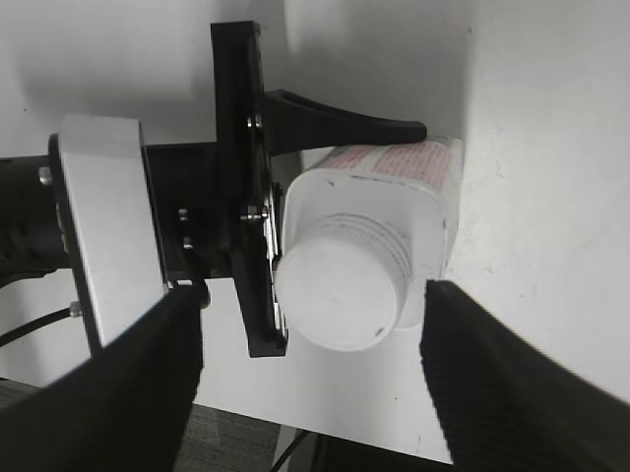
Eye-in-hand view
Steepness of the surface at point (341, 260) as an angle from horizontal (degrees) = 19
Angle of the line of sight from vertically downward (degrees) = 32
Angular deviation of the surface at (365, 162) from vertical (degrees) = 3
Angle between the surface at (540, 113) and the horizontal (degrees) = 0
